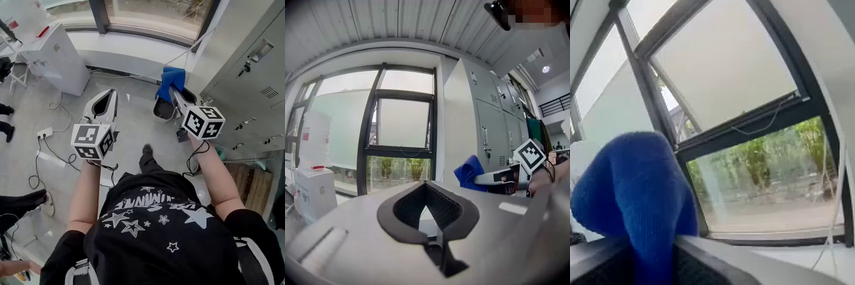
Of the cloth @ 635,197 and the surface at 703,214, the camera is farther from the surface at 703,214.
Looking through the camera, the surface at 762,144 is about one hundred four centimetres away.
In the real scene, the surface at 704,200 and the cloth @ 635,197 are separated by one hundred twenty-nine centimetres, point to point.
